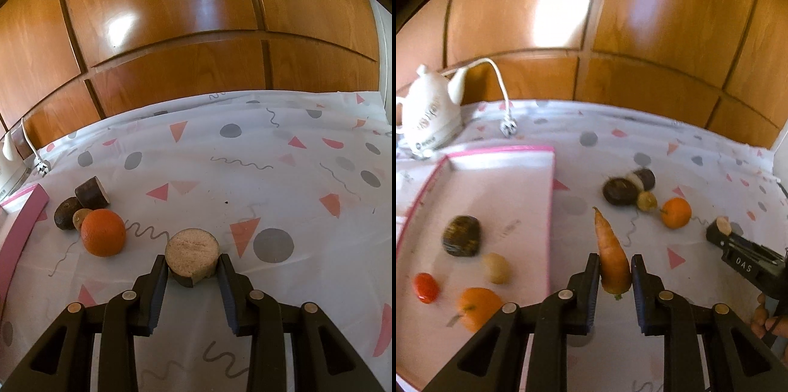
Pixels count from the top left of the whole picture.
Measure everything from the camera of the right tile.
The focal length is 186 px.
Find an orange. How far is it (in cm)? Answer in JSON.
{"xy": [478, 307], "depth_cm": 8.8}
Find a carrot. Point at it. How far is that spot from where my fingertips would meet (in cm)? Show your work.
Where the fingertips would meet: pixel (614, 257), depth ≈ 13.1 cm
Carrot: pixel (612, 256), depth ≈ 10.9 cm
Forward = object depth - fingertip depth = 10.9 - 13.1 = -2.2 cm
Right of the fingertips ≈ -0.1 cm
Down from the fingertips ≈ -0.7 cm
Straight-line distance = √(forward² + right² + down²) = √((-2.2)² + (-0.1)² + (-0.7)²) = 2.3 cm
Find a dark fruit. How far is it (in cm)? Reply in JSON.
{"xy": [461, 231], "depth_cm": 12.7}
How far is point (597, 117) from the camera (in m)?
0.374
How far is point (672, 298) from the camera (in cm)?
7.4
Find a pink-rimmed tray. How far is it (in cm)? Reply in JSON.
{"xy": [525, 210], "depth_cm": 18.7}
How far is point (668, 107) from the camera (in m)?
0.421
